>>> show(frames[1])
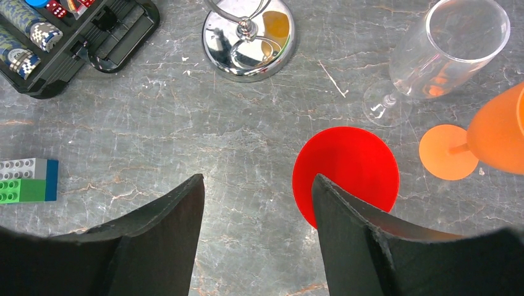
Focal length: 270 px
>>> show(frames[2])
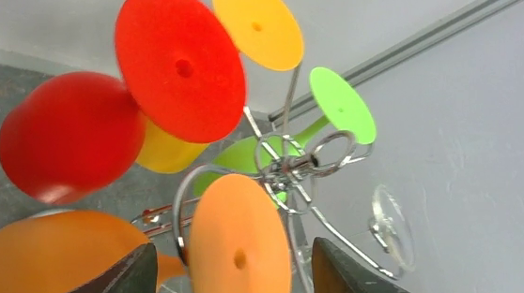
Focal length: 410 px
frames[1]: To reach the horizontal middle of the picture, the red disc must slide left.
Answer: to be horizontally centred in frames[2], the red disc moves right.
